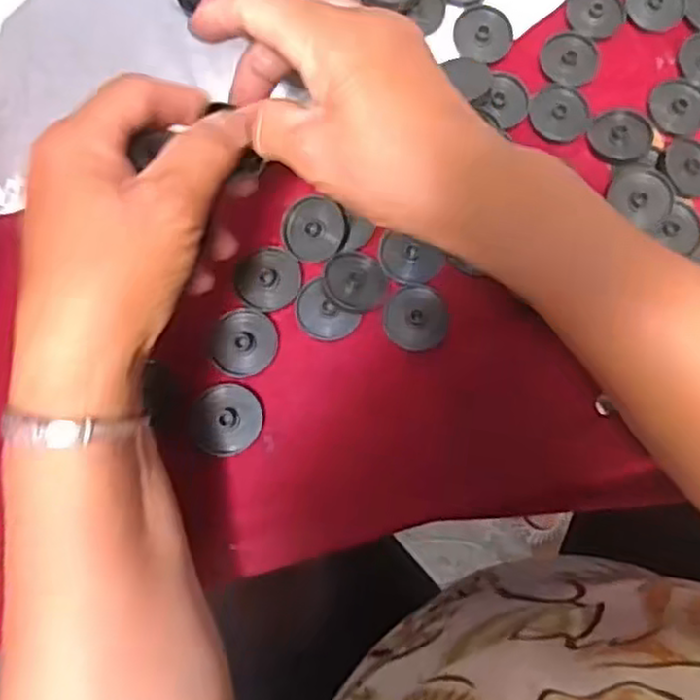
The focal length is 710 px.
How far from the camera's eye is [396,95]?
0.24m

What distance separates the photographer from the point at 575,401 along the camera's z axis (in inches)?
13.65

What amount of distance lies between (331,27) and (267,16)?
26 millimetres

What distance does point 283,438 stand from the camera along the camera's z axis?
34.9 cm

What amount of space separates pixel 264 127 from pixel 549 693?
0.23m

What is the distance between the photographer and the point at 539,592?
36.3 cm

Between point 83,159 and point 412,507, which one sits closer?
point 83,159

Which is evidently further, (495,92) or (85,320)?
(495,92)

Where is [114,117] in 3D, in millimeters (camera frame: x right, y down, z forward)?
(-84, -84, 261)

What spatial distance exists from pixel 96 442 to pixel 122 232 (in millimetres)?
70

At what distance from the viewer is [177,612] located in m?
0.28

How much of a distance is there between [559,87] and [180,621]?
31.0 centimetres

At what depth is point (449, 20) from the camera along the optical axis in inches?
14.95

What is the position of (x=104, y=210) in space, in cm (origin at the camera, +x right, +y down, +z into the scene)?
(-8.1, -4.7, 24.3)

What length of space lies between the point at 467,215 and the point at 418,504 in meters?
0.18

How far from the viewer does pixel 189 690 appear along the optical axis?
27.8cm

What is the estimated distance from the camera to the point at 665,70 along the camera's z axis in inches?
14.78

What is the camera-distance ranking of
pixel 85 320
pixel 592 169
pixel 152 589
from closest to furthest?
pixel 85 320, pixel 152 589, pixel 592 169

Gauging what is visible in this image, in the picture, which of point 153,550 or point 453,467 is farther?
point 453,467

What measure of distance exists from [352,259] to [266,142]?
91 mm

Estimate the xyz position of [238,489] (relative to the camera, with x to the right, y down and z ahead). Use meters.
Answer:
(-0.051, 0.065, 0.344)

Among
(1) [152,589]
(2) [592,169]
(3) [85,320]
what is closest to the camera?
(3) [85,320]

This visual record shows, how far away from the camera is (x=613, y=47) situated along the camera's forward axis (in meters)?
0.38
